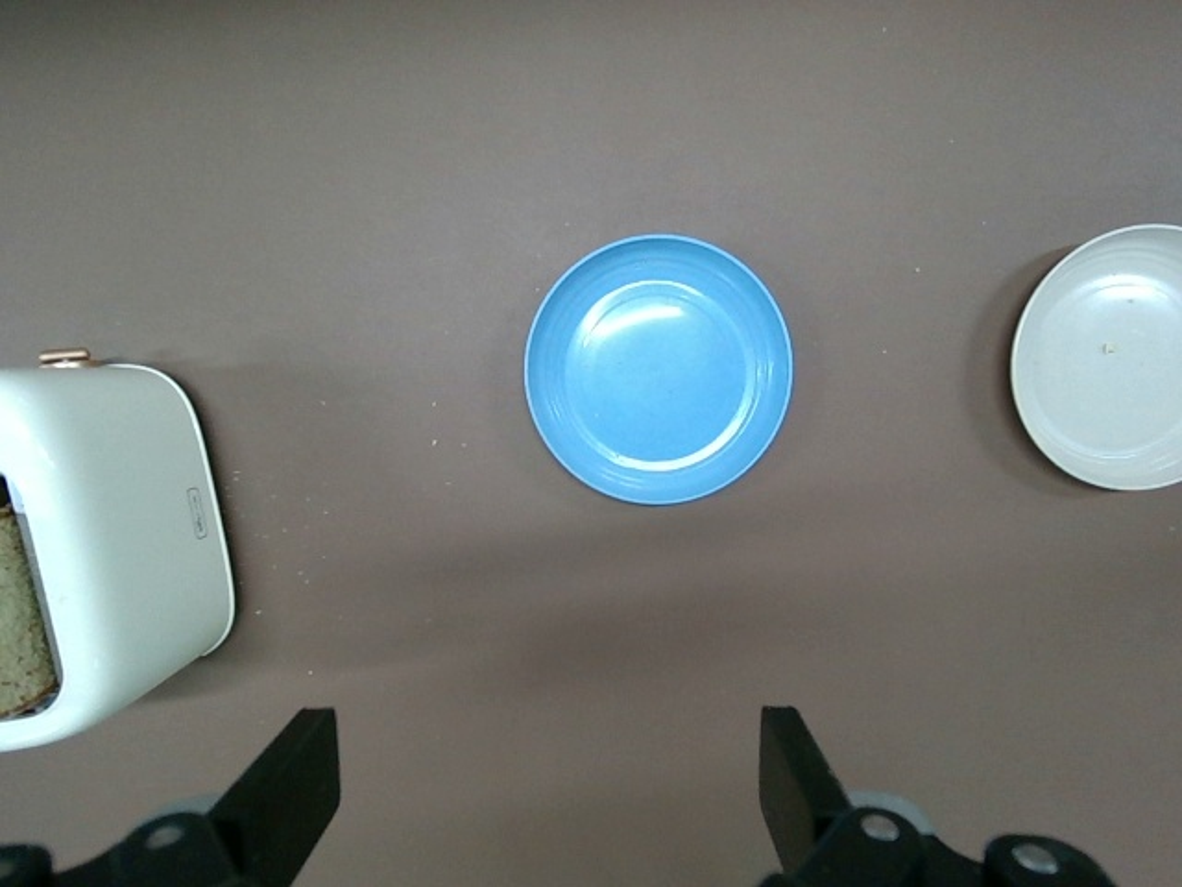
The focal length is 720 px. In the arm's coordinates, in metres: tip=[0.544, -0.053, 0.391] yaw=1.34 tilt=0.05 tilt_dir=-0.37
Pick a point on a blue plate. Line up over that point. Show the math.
Blue plate: at (658, 350)
Where the gripper would land: (587, 464)
Gap right in the picture ≈ 0.055 m
Gap up in the picture ≈ 0.084 m
Picture right, in the arm's axes = (cos(yaw), sin(yaw)) = (cos(1.34), sin(1.34)) = (0.229, 0.973)
Picture up, in the arm's axes = (-sin(yaw), cos(yaw)) = (-0.973, 0.229)
Move = gap right * picture right + gap up * picture up = 0.055 * (0.229, 0.973) + 0.084 * (-0.973, 0.229) = (-0.069, 0.073) m
New position = tip + move = (0.544, -0.053) + (-0.069, 0.073) = (0.475, 0.020) m
Distance to move = sqrt((-0.069)^2 + 0.073^2) = 0.100 m
Lined up before the move (within 0.02 m)? 0.100 >= 0.02, so no
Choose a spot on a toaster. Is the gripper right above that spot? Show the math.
Toaster: at (104, 462)
Where the gripper would land: (587, 464)
Gap right in the picture ≈ -0.291 m
Gap up in the picture ≈ 0.023 m
Picture right, in the arm's axes = (cos(yaw), sin(yaw)) = (cos(1.34), sin(1.34)) = (0.229, 0.973)
Picture up, in the arm's axes = (-sin(yaw), cos(yaw)) = (-0.973, 0.229)
Move = gap right * picture right + gap up * picture up = -0.291 * (0.229, 0.973) + 0.023 * (-0.973, 0.229) = (-0.089, -0.278) m
New position = tip + move = (0.544, -0.053) + (-0.089, -0.278) = (0.455, -0.331) m
Distance to move = sqrt((-0.089)^2 + (-0.278)^2) = 0.292 m
Lined up (within 0.02 m)? 0.292 >= 0.02, so no
